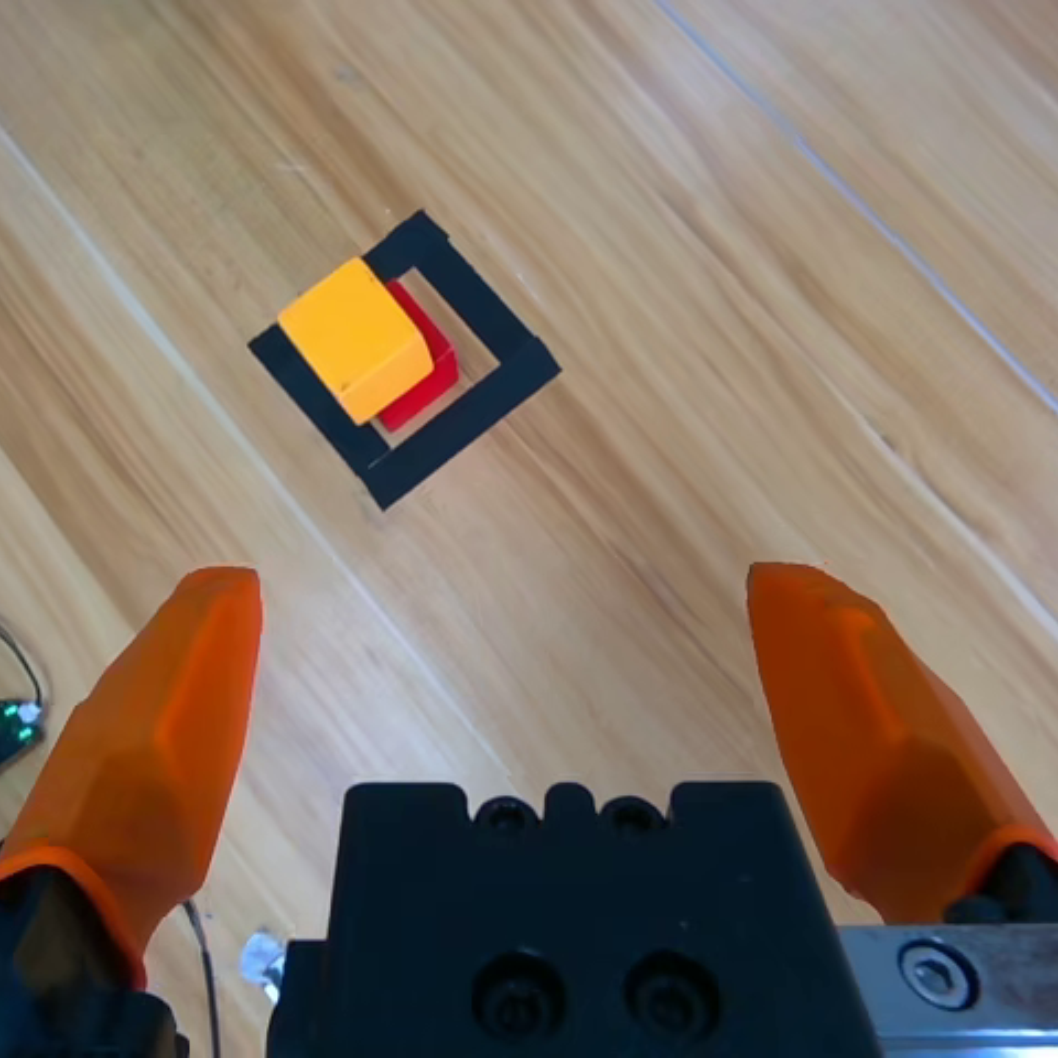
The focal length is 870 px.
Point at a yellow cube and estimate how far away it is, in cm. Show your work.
Pixel: (347, 325)
Opposite edges: (316, 285), (401, 394)
Span in the image = sqrt((401 - 316)^2 + (394 - 285)^2) = 138 px
Actual span ≈ 5.1 cm
Distance from the camera = focal length * actual span / span in the image = 870 * 5.1 / 138 = 32.2 cm
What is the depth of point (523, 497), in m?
0.380
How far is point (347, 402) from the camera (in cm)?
31.7
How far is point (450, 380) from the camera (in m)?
0.380
